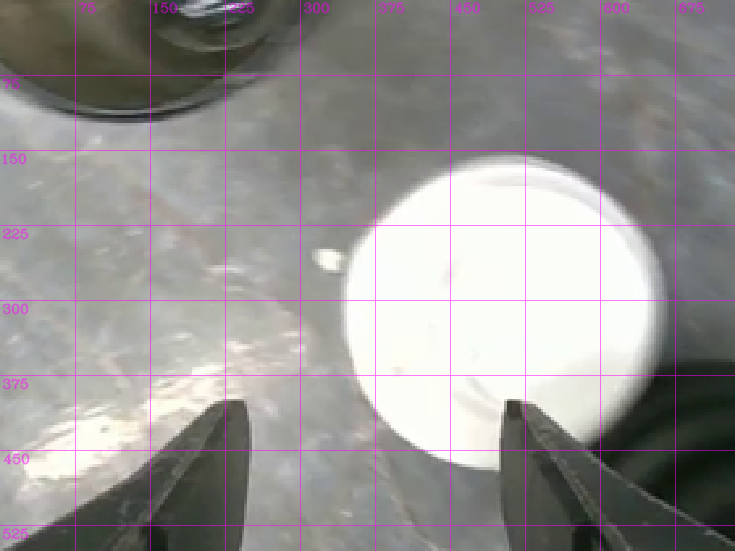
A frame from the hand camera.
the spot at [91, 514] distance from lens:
9.9 centimetres.
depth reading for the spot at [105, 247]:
28.1 centimetres.
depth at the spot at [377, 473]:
29.0 centimetres.
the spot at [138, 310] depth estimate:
28.4 centimetres.
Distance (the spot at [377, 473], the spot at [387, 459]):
0.6 centimetres.
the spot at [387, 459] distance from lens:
28.9 centimetres.
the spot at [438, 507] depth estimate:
29.1 centimetres.
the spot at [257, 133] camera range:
27.4 centimetres.
